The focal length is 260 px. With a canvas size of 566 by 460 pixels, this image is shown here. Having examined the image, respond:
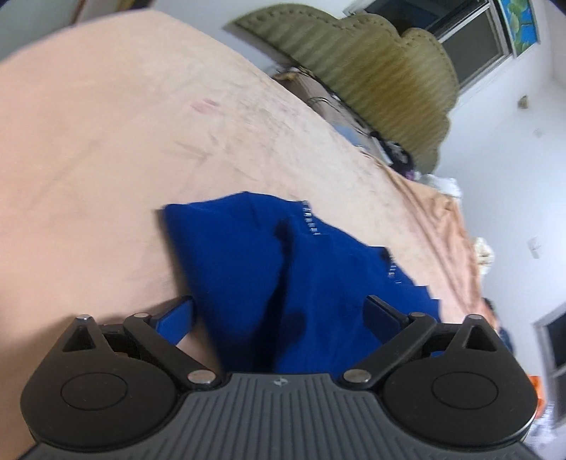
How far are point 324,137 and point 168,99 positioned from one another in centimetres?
36.9

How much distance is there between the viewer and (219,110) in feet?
0.920

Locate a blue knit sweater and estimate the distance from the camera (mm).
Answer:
(255, 276), 165 mm

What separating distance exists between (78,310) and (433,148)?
2.380 metres

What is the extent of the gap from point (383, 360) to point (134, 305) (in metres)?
0.115

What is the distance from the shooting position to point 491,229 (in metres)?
1.769

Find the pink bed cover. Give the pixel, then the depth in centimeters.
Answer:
[106, 149], 14.6 centimeters

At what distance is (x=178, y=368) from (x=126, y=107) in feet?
0.696

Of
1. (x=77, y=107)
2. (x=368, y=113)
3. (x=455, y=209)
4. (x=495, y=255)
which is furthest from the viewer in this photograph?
(x=495, y=255)

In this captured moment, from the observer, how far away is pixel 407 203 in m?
0.732

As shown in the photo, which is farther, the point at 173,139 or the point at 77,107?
the point at 173,139

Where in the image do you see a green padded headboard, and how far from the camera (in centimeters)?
(371, 81), 129.3 centimeters

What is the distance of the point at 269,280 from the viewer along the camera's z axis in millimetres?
171

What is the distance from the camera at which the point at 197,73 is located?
0.985ft

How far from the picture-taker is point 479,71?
4.220 ft

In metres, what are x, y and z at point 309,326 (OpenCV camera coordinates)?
(0.018, 0.059, 0.163)

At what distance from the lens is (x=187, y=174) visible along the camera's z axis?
0.193 meters

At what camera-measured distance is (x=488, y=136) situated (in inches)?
72.22

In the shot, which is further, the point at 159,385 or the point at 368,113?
the point at 368,113

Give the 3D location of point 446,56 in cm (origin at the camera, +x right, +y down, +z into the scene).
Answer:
(106.6, -113.9, 115.3)
